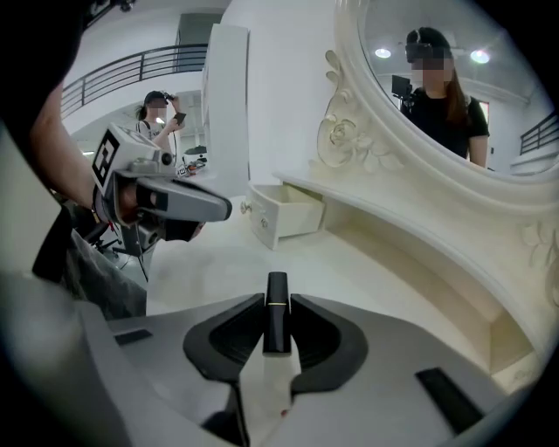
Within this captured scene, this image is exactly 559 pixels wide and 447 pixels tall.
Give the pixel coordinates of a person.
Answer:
[158,110]

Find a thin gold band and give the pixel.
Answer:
(277, 304)

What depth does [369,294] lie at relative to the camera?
5.41 inches

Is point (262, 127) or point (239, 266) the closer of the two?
point (239, 266)

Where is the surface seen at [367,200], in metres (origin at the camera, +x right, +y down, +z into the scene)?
(0.112, -0.033, 0.149)

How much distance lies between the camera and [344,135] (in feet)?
0.745

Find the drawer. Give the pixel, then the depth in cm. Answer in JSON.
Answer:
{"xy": [285, 215], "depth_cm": 20.2}

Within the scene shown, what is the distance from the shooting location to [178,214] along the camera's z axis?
111 mm

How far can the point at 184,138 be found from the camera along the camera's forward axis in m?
2.652

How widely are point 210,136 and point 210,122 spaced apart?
90 mm

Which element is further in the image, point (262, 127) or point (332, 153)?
point (262, 127)

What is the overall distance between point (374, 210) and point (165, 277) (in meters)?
0.299

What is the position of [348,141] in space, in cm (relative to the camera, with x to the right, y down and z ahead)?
(14.4, -17.5, 22.9)

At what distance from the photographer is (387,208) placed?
13.1cm

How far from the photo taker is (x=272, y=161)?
61.4 centimetres

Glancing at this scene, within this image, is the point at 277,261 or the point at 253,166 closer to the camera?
the point at 277,261

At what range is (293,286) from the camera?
15.3cm

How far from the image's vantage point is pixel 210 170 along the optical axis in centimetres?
104.3

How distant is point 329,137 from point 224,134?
764 millimetres

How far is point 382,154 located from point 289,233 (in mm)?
232
